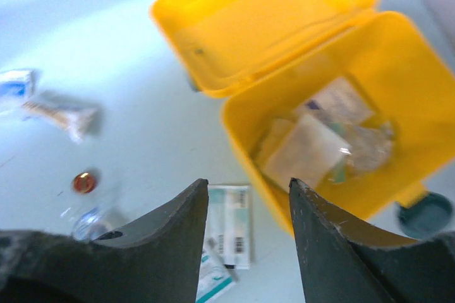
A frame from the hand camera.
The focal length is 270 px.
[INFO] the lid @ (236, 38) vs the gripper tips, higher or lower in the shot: Higher.
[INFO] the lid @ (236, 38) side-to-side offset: Left: 1.4 centimetres.
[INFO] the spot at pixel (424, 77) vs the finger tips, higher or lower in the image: Higher.
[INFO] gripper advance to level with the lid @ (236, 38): 21.2 centimetres.
